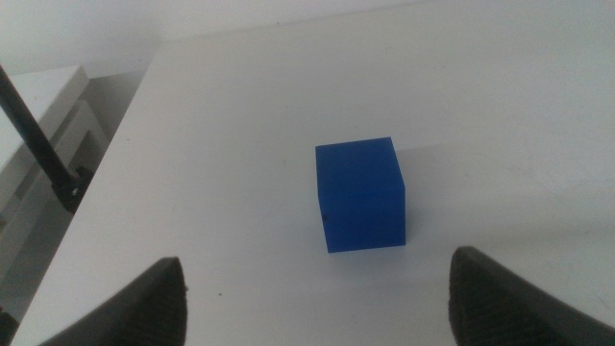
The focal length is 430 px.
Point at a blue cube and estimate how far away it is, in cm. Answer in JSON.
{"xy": [360, 195], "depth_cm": 23.2}
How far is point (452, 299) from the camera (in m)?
0.12
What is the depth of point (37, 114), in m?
0.48
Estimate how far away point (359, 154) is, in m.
0.26
